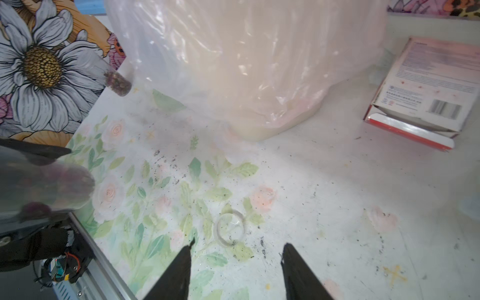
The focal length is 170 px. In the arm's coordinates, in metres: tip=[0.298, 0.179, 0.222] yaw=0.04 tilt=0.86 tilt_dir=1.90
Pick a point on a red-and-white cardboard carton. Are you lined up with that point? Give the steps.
Red-and-white cardboard carton: pixel (428, 85)
Going straight down, the gripper lands at: (276, 232)
Gap right in the picture: about 0.232 m
Gap up in the picture: about 0.188 m
Picture right, in the arm's axes = (cos(yaw), sin(yaw)) = (cos(0.04), sin(0.04)) = (0.999, 0.040)
Picture up, in the arm's axes = (-sin(yaw), cos(yaw)) = (-0.040, 0.999)
Move = gap right * picture right + gap up * picture up = 0.232 * (0.999, 0.040) + 0.188 * (-0.040, 0.999) = (0.224, 0.197) m
Goal = tip + move = (0.298, 0.179) + (0.224, 0.197) = (0.522, 0.376) m
Length of the move = sqrt(0.224^2 + 0.197^2) = 0.298 m
Lined up (within 0.02 m)? 0.298 >= 0.02, so no
